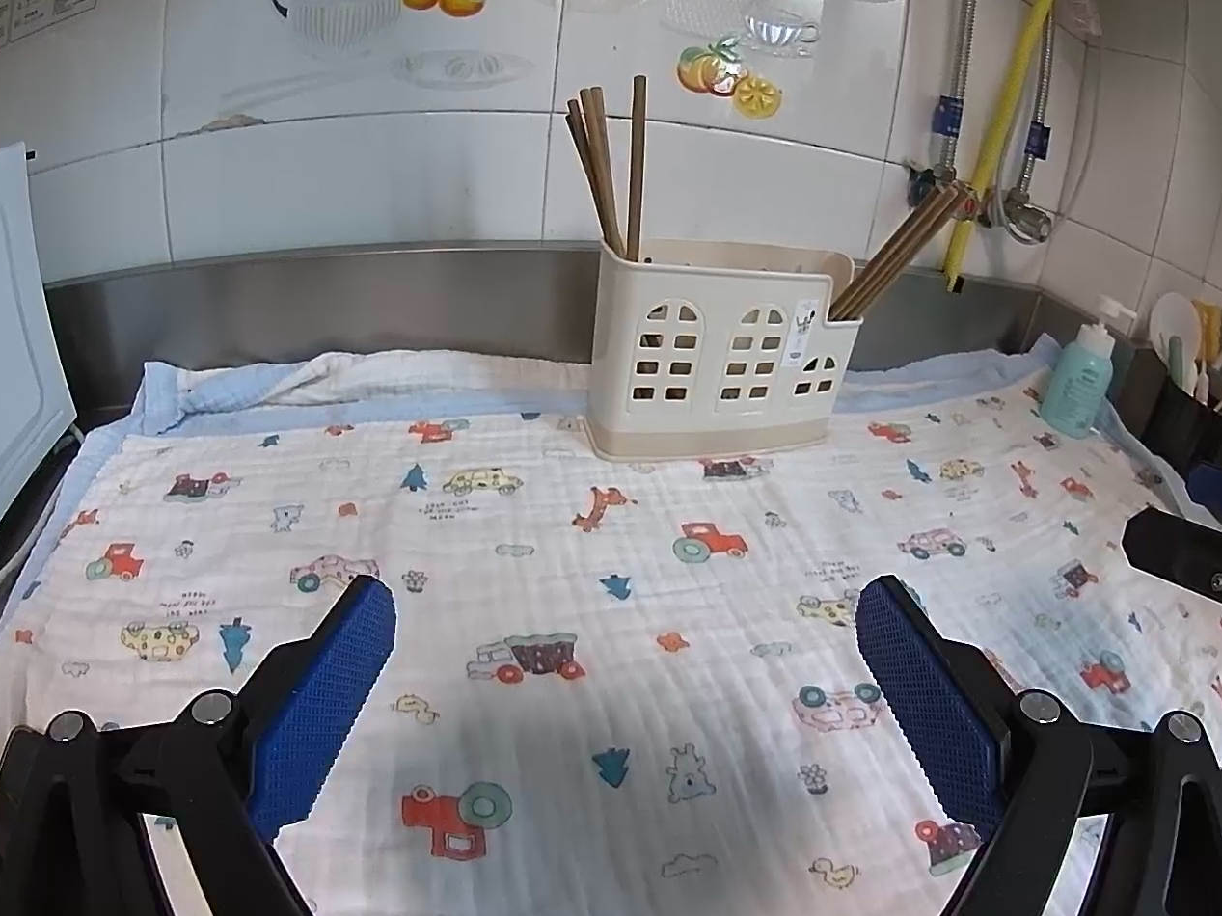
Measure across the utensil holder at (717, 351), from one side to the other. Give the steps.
True span ≈ 15.4 cm
Edges: (720, 455), (728, 244)
Span in the image = √((728 - 720)² + (455 - 244)²) = 211 px
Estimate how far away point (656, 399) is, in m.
0.397
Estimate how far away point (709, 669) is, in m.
0.269
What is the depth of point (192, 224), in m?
0.378
